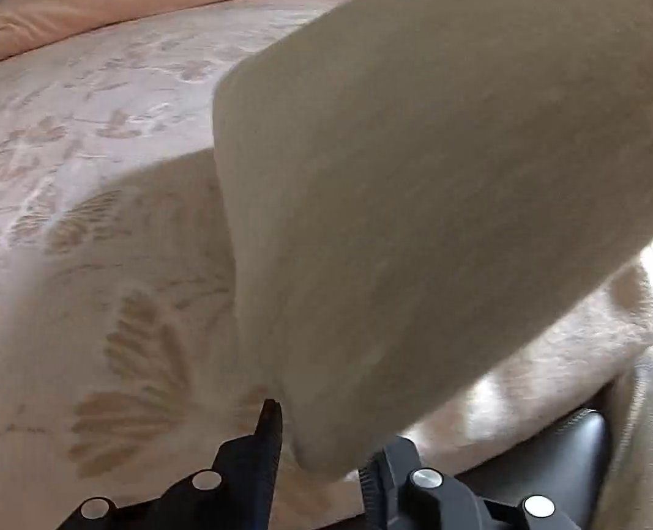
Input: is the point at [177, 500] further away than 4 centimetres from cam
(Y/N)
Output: Y
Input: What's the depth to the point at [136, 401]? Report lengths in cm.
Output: 15.3 centimetres
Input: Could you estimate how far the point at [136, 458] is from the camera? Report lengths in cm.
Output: 13.6 centimetres
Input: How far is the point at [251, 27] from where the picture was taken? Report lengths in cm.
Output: 57.7 centimetres
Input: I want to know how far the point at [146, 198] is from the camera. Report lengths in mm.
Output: 246 millimetres
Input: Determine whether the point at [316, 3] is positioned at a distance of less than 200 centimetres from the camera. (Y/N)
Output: Y
